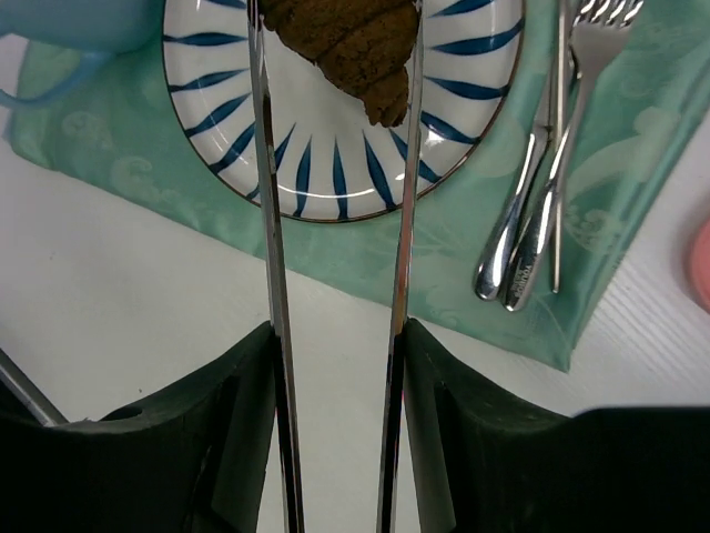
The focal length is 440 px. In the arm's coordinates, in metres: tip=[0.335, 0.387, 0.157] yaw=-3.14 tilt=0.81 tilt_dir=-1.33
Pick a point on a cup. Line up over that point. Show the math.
Cup: pixel (104, 28)
Spot straight below the gripper: (395, 284)
Gap right in the picture ≈ -0.155 m
Gap up in the picture ≈ 0.145 m
Picture right, in the arm's axes = (cos(yaw), sin(yaw)) = (cos(-3.14), sin(-3.14)) = (-1.000, -0.002)
Picture up, in the arm's axes = (-sin(yaw), cos(yaw)) = (0.002, -1.000)
Move = gap right * picture right + gap up * picture up = -0.155 * (-1.000, -0.002) + 0.145 * (0.002, -1.000) = (0.155, -0.145) m
Goal = tip + move = (0.335, 0.387) + (0.155, -0.145) = (0.490, 0.242) m
Distance to move = sqrt(0.155^2 + (-0.145)^2) = 0.212 m
Already lined up (within 0.02 m)? 0.212 >= 0.02, so no
